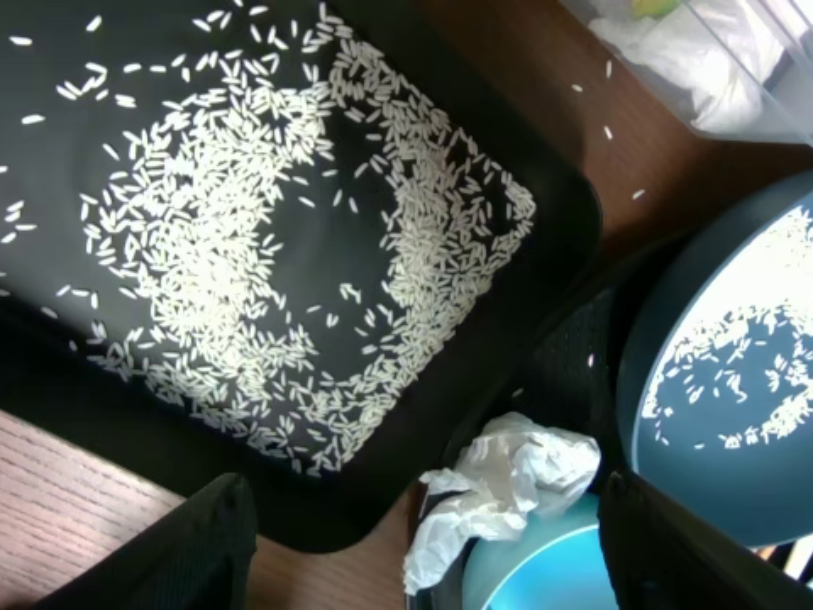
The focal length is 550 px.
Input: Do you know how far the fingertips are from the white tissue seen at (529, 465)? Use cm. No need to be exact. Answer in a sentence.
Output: From the end effector fingertips to the white tissue seen at (529, 465) it is 16 centimetres.
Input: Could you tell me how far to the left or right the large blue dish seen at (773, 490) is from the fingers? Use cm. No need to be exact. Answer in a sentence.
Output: Compared with the fingertips, the large blue dish seen at (773, 490) sits off to the side by 19 centimetres right.
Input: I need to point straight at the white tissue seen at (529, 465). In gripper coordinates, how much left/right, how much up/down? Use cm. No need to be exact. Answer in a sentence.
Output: To center the white tissue seen at (529, 465) on the tool axis, the gripper moves 4 centimetres right and 10 centimetres down.
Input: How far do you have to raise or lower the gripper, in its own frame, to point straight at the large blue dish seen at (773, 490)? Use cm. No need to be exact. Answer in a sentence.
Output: The TCP, moving up or down in the gripper's own frame to center on the large blue dish seen at (773, 490), needs to go 15 centimetres down.
